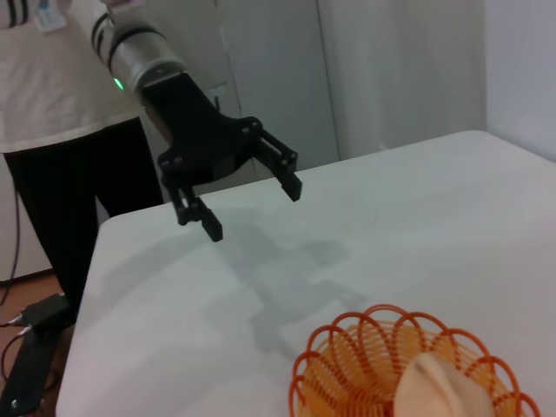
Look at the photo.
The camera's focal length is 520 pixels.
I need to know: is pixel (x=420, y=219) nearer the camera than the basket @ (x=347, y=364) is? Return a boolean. false
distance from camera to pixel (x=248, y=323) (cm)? 48.7 cm
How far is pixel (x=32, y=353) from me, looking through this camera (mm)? 1494 mm
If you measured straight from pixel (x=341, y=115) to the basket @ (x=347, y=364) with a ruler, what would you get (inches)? 50.0 in
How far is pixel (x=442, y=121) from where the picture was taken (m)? 0.984 m
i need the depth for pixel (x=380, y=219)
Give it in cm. 62.7 cm
